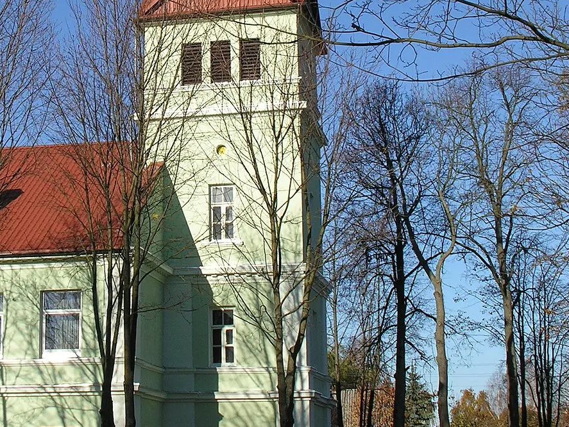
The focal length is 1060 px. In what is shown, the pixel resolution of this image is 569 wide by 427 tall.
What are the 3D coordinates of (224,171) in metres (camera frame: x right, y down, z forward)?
(-1.79, -1.26, 31.82)

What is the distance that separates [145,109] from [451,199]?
2025 cm

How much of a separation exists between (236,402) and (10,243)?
793 centimetres

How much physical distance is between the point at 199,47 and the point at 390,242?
18398 mm

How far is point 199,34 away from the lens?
82.7 feet

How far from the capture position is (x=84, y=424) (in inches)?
1087

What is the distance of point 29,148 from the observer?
78.0 ft

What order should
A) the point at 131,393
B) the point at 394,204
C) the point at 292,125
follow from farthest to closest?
1. the point at 394,204
2. the point at 292,125
3. the point at 131,393

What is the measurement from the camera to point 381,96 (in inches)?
1632

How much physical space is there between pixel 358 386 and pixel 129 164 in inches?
1383

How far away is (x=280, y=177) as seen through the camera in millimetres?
30196

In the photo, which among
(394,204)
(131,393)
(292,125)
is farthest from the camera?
(394,204)

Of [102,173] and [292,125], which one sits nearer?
[102,173]

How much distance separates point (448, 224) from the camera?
40.4 m

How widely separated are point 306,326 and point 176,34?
29.7 ft

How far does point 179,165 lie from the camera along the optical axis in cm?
3059

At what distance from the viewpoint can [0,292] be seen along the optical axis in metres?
28.5

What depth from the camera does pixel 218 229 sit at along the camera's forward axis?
32.1m

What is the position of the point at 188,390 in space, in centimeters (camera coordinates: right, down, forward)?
(-281, 511, 3112)

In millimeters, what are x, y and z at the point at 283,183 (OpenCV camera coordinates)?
(-59, -895, 31136)

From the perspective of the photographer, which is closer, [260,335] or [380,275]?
[260,335]

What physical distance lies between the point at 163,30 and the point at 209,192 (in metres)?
9.61

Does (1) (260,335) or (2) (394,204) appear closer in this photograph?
(1) (260,335)
